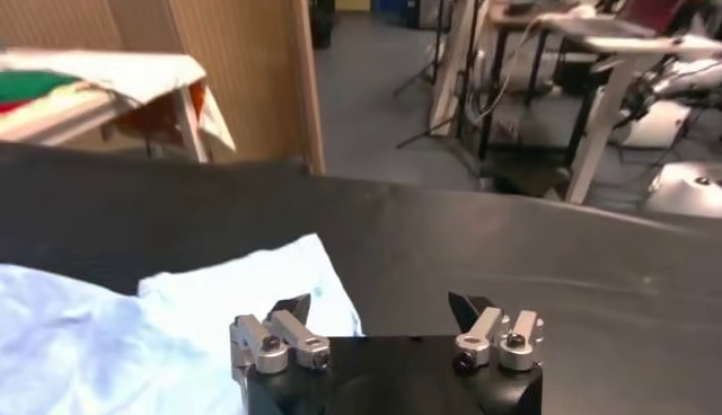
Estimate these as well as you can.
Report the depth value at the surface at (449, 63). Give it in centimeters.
about 219.2 cm

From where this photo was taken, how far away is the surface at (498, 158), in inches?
about 84.6 in

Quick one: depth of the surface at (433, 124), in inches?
about 94.8 in

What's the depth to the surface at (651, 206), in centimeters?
about 152.9 cm

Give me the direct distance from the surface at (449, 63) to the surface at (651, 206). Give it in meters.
about 1.285 m

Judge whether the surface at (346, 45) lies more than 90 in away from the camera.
yes

